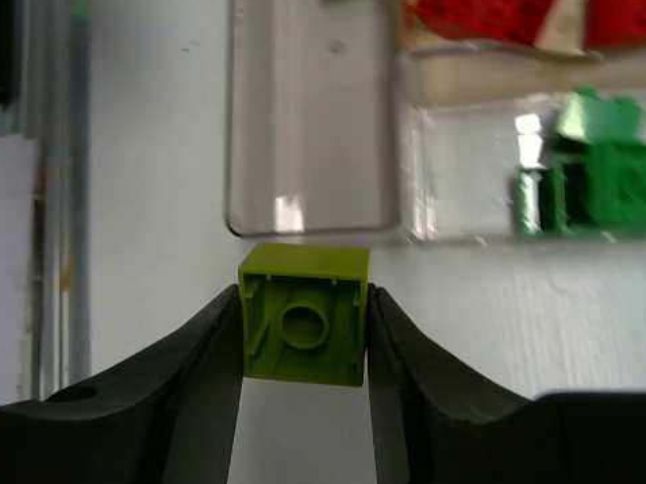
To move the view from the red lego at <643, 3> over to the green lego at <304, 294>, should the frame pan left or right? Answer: Left
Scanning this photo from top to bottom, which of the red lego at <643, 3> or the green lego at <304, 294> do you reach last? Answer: The green lego
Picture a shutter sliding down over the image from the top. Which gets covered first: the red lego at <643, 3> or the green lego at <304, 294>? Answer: The red lego
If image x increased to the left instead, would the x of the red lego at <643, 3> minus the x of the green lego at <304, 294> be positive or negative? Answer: Negative
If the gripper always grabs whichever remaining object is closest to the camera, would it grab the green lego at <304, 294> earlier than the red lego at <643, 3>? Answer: Yes
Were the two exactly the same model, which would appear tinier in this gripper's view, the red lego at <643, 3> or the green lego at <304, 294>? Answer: The red lego
